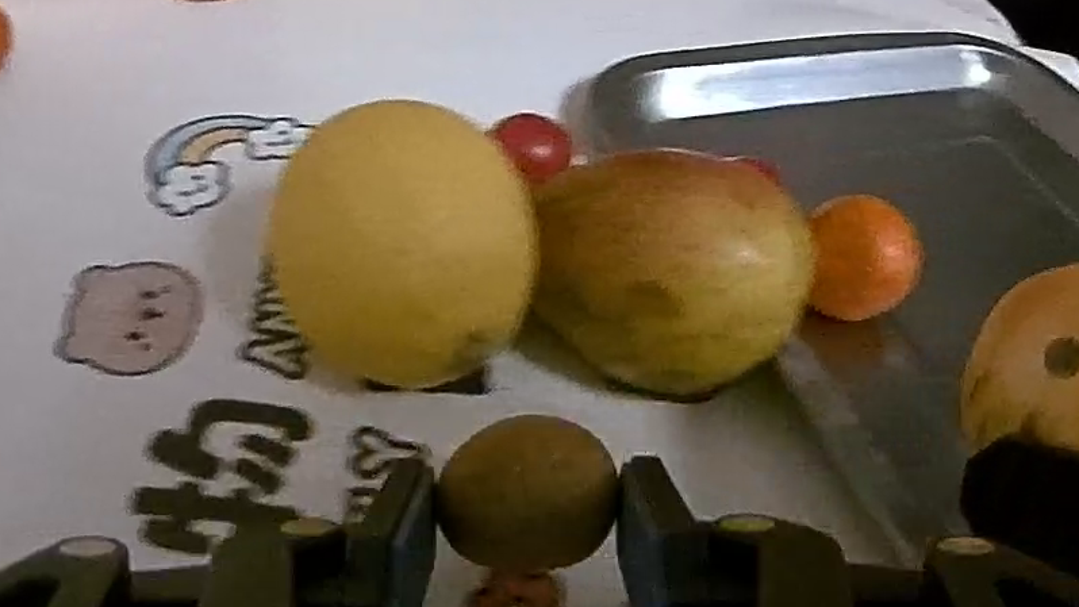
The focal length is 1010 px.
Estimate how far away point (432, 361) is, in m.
0.191
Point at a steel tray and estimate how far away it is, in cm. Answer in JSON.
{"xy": [962, 129], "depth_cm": 34.2}
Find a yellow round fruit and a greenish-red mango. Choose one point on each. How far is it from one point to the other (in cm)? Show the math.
Yellow round fruit: at (402, 242), depth ~ 18.6 cm
Greenish-red mango: at (672, 272), depth ~ 19.4 cm
Offset across the image ~ 5.2 cm
Depth offset = 19.4 - 18.6 = 0.8 cm
Distance = sqrt(offset across the image**2 + depth offset**2) = sqrt(5.2**2 + 0.8**2) = 5.3 cm
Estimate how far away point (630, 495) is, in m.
0.137
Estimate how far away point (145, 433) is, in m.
0.191
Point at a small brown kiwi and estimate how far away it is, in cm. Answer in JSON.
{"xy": [526, 495], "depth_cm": 14.4}
